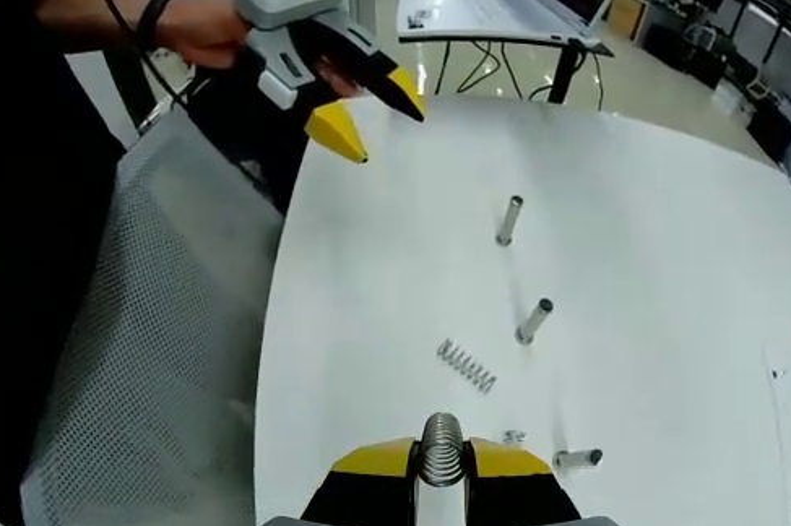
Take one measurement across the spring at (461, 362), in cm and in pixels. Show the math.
Actual size ≈ 5.3 cm
Endpoints: (440, 345), (491, 385)
Size in the image = √((491 - 440)² + (385 - 345)²) = 65 px
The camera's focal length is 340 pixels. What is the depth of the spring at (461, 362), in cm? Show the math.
Depth = focal length · actual size / size in the image = 340 · 5.3 / 65 = 27.7 cm
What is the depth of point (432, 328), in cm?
28.6
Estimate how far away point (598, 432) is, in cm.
24.6
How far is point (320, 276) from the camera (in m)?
0.305
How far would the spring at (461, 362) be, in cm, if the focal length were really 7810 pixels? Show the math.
Depth = focal length · actual size / size in the image = 7810 · 5.3 / 65 = 636.8 cm
